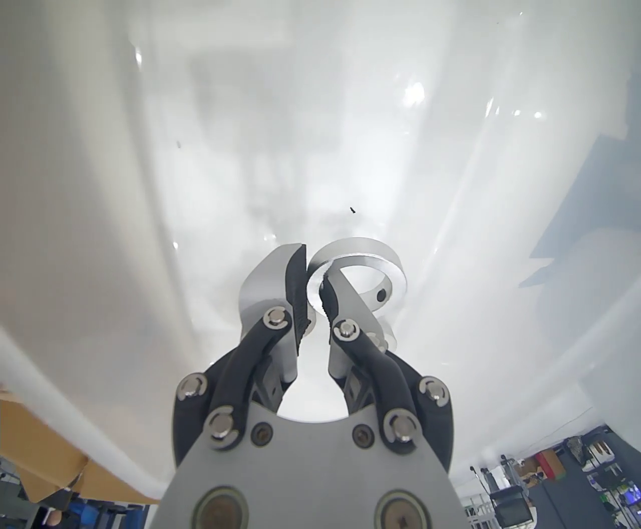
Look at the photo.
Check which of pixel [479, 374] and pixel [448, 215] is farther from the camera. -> pixel [479, 374]
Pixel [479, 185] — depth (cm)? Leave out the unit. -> 14.0
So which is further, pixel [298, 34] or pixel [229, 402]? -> pixel [298, 34]
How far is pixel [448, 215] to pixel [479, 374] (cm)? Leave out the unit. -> 24.6
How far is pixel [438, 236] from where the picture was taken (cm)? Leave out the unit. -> 15.9
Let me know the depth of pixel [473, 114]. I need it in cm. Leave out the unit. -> 11.8
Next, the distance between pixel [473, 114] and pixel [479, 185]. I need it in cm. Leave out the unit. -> 4.1
